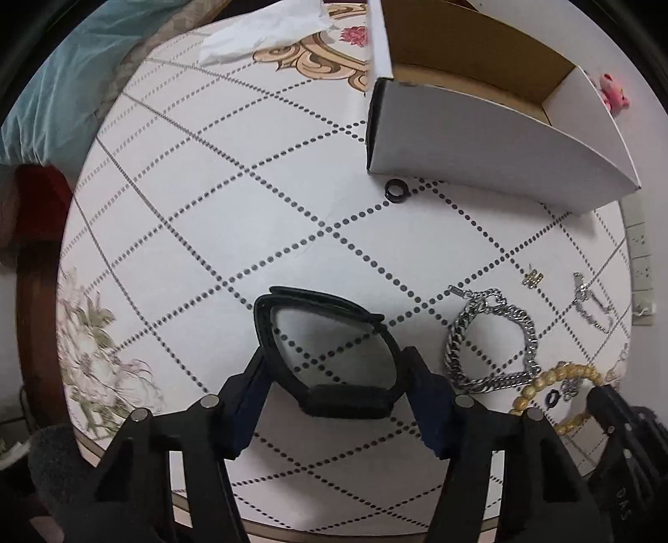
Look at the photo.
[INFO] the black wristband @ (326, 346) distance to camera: 12.6 cm
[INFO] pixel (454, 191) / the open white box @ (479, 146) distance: 4.2 cm
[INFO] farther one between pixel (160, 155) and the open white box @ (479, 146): pixel (160, 155)
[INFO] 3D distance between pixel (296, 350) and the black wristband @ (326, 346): 1.5 cm
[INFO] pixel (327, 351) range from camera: 12.6 cm
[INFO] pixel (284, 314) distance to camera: 12.8 cm
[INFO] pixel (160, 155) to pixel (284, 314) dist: 15.3 cm
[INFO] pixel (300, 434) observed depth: 12.2 cm
